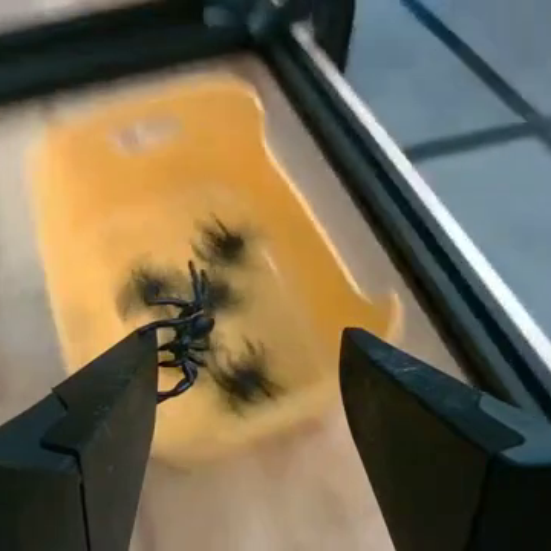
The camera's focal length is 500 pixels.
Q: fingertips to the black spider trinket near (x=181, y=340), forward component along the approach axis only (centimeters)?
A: 9.1 centimeters
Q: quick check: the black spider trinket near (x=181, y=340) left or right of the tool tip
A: left
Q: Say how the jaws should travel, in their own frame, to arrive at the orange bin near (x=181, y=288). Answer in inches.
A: left: 1.0 inches, down: 1.2 inches, forward: 4.5 inches
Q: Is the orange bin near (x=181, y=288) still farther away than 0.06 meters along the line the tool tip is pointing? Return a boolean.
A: true
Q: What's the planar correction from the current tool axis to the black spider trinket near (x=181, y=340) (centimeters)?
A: left: 2.4 centimeters, down: 4.5 centimeters
